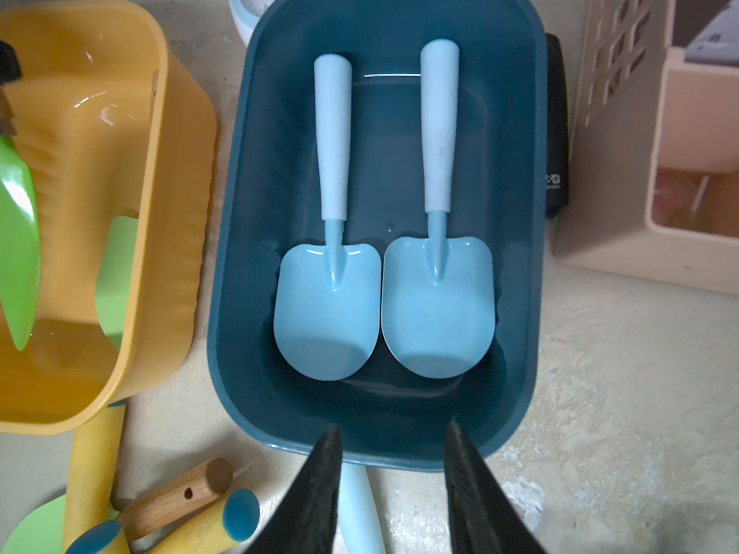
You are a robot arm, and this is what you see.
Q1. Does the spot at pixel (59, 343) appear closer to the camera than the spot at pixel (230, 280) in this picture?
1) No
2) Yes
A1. 1) No

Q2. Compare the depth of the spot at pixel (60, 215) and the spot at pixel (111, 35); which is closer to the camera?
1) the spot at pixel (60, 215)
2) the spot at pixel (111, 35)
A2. 2) the spot at pixel (111, 35)

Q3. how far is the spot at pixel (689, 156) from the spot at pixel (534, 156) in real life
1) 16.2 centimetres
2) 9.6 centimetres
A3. 2) 9.6 centimetres

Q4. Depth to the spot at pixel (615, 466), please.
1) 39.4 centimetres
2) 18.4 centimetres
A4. 2) 18.4 centimetres

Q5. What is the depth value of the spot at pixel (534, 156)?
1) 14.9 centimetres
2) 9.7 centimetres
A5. 1) 14.9 centimetres

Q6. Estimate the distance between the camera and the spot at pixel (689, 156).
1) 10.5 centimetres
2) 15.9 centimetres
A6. 2) 15.9 centimetres

